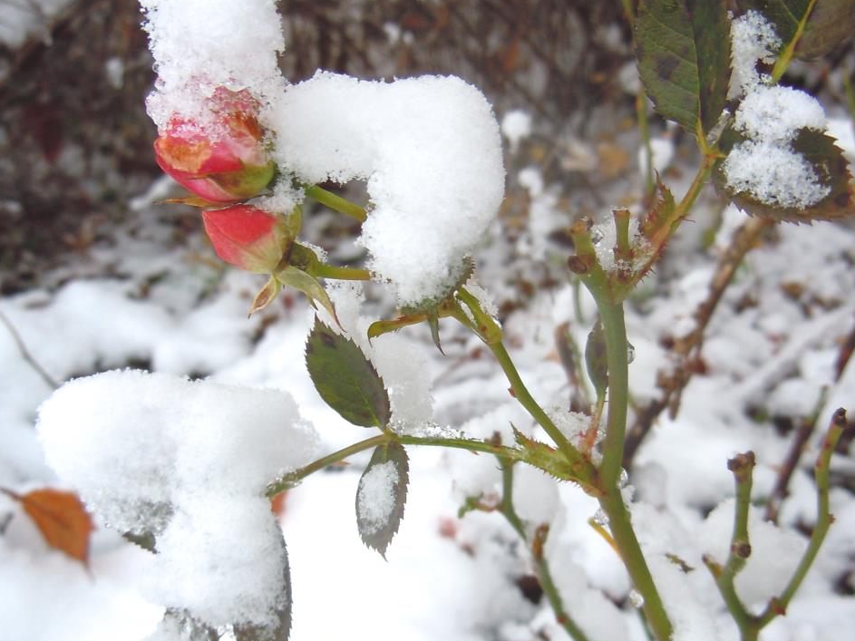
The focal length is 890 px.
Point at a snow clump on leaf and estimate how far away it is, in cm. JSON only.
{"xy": [184, 480], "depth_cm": 22.3}
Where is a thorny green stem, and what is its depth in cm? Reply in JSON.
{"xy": [614, 447], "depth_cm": 22.7}
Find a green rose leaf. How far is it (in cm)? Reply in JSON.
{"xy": [685, 47], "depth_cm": 18.1}
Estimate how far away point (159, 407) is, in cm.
23.3
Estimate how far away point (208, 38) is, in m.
0.181
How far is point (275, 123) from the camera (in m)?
0.186
